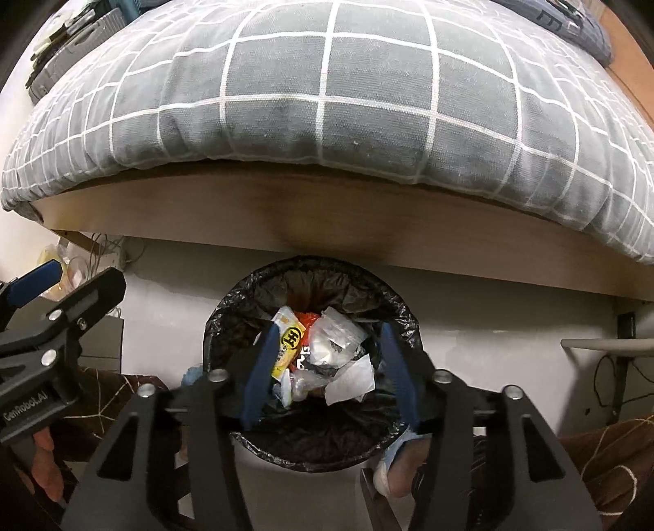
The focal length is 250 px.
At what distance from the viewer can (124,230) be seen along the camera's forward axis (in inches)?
12.81

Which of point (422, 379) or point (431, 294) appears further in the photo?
point (431, 294)

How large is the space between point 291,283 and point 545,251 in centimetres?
32.9

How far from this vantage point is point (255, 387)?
0.08 metres

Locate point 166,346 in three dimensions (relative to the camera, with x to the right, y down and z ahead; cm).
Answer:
(-43.4, 21.0, 53.3)

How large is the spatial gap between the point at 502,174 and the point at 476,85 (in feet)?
0.16

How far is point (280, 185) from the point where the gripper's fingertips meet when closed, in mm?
117

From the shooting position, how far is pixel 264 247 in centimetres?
32.6

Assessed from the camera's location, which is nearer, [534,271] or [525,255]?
[525,255]

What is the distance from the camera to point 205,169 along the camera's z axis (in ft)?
0.55

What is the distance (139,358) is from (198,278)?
0.31 metres

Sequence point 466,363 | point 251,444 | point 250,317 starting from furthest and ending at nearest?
point 466,363, point 250,317, point 251,444

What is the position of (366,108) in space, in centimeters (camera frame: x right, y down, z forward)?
(1.5, -6.8, 9.3)

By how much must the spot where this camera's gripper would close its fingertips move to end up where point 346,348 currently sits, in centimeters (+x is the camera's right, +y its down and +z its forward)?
(2.4, 11.3, 31.4)

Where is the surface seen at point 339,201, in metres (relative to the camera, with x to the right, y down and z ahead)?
(0.005, -0.051, 0.193)

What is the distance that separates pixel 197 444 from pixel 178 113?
0.15m

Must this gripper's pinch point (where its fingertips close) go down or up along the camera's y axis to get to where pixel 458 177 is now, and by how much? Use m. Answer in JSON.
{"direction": "up", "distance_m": 0.081}

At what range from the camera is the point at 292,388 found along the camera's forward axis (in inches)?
15.95

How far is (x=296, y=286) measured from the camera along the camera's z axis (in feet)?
1.19

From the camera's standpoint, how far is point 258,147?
11.4 centimetres

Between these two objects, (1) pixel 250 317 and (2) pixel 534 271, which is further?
(1) pixel 250 317

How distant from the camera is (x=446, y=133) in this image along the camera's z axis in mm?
94

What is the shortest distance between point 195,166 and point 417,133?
0.531ft

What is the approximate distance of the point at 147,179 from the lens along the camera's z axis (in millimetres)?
174

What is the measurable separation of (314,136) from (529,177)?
11.6 centimetres

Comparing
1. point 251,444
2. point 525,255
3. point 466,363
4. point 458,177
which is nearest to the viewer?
point 458,177

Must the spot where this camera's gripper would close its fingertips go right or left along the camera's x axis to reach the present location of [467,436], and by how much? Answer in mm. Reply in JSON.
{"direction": "right", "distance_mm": 36}
